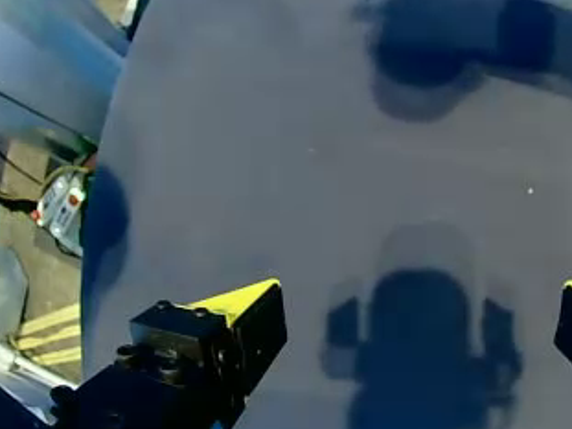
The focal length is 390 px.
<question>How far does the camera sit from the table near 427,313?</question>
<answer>Roughly 24.7 centimeters.</answer>
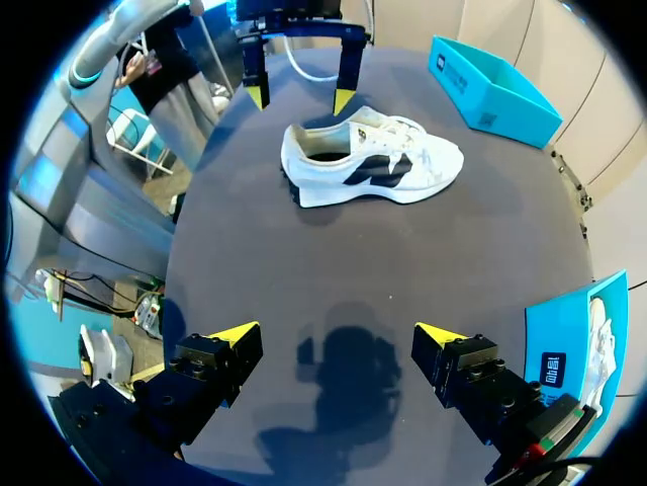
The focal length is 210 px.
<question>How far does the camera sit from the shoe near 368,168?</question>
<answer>Roughly 25.6 centimeters.</answer>
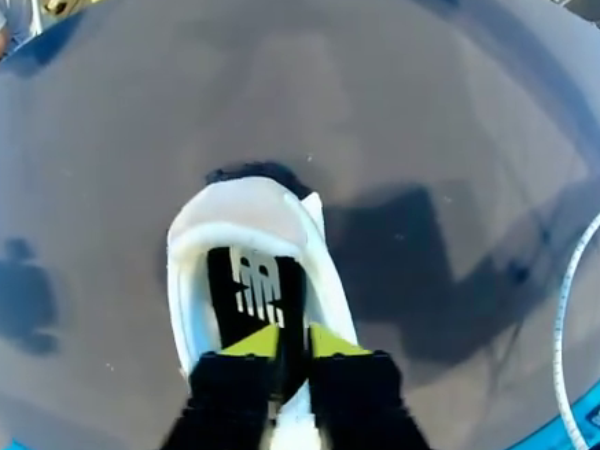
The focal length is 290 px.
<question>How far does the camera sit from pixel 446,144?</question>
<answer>Roughly 21.5 centimeters.</answer>
